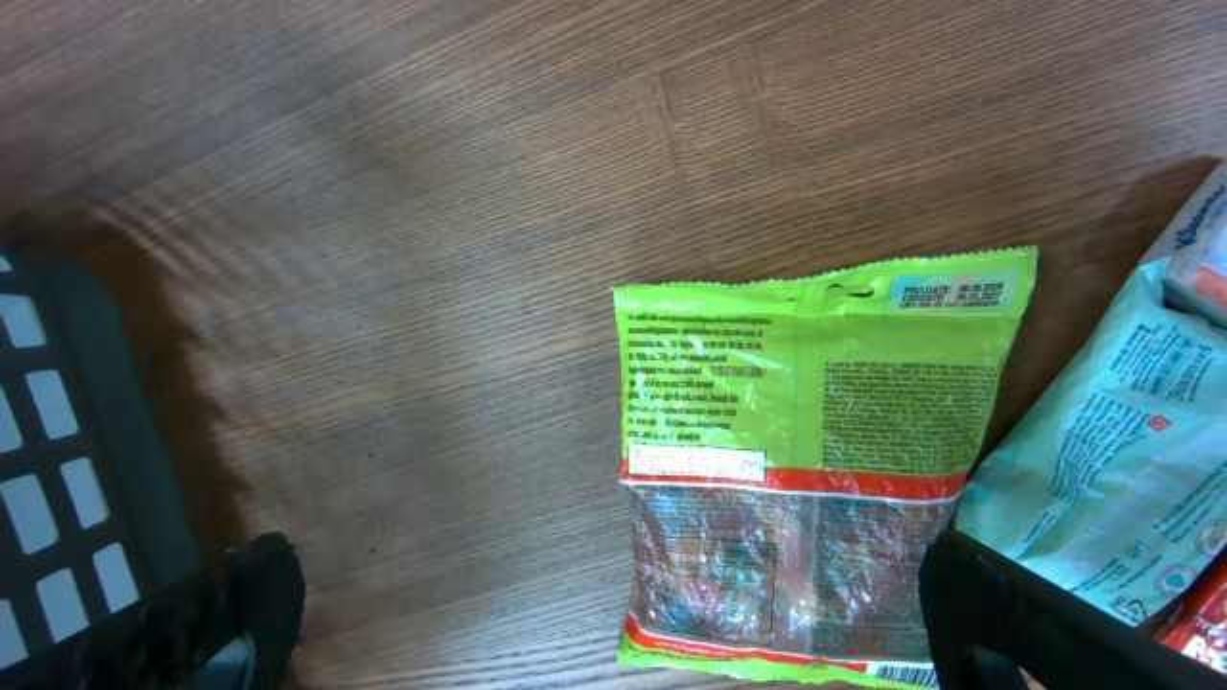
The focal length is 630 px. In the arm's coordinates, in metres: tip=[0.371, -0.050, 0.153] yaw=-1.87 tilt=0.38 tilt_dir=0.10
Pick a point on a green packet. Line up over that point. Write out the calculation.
Green packet: pixel (811, 382)
Going straight down, the gripper lands at: (670, 402)
Error right in the image ≈ 0.050 m
Error up in the image ≈ 0.009 m
Image right, in the arm's axes = (cos(yaw), sin(yaw)) = (cos(-1.87), sin(-1.87)) = (-0.295, -0.956)
Image up, in the arm's axes = (-sin(yaw), cos(yaw)) = (0.956, -0.295)
Move = error right * image right + error up * image up = 0.050 * (-0.295, -0.956) + 0.009 * (0.956, -0.295) = (-0.006, -0.050) m
Goal = tip + move = (0.371, -0.050) + (-0.006, -0.050) = (0.365, -0.100) m
Length of the move = sqrt((-0.006)^2 + (-0.050)^2) = 0.050 m
Lined up to begin with (within 0.02 m)? 0.050 >= 0.02, so no
